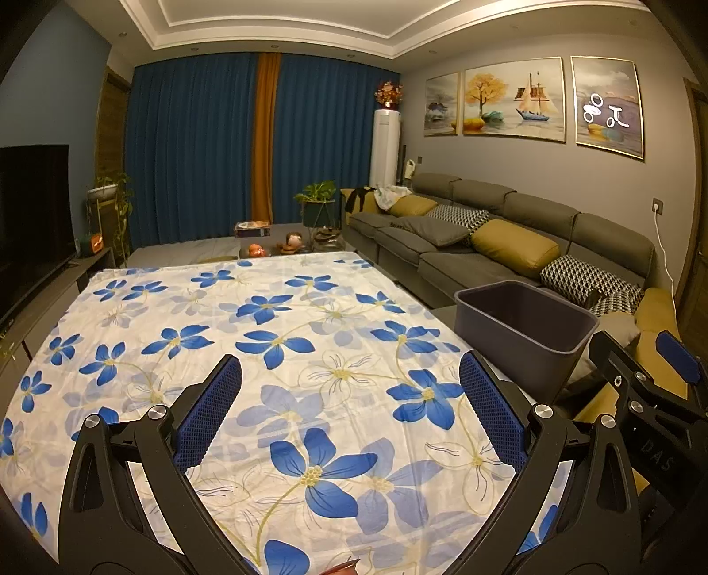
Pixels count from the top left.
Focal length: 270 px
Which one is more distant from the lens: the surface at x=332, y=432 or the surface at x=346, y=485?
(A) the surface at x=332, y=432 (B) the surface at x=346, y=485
A
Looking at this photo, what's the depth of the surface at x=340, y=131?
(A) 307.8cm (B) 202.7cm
A
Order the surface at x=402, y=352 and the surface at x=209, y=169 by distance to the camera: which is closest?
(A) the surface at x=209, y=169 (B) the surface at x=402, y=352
B
